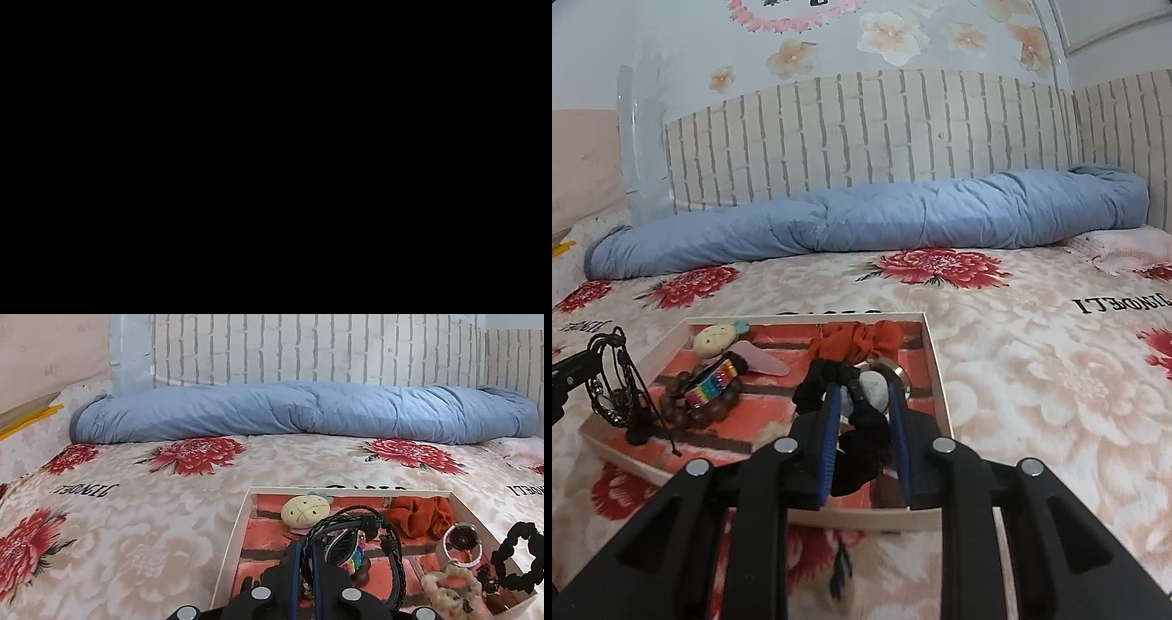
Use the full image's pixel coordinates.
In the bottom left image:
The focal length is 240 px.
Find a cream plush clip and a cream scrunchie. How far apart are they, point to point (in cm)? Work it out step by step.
Cream plush clip: pixel (306, 510), depth ≈ 27.7 cm
Cream scrunchie: pixel (449, 591), depth ≈ 17.9 cm
Offset across the image ≈ 15.2 cm
Depth offset = 27.7 - 17.9 = 9.8 cm
Total distance = √(offset across the image² + depth offset²) = √(15.2² + 9.8²) = 18.1 cm
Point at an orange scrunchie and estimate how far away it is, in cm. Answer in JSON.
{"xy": [421, 515], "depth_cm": 28.1}
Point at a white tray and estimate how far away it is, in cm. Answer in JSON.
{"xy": [228, 552], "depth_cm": 21.8}
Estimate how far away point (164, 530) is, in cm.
28.3
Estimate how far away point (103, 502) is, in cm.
32.9
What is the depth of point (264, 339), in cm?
92.3
